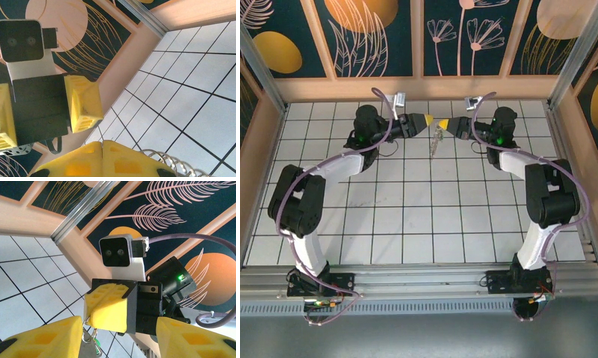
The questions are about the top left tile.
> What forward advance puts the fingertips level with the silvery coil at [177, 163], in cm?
about 16.4 centimeters
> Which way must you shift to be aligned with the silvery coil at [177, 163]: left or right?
right
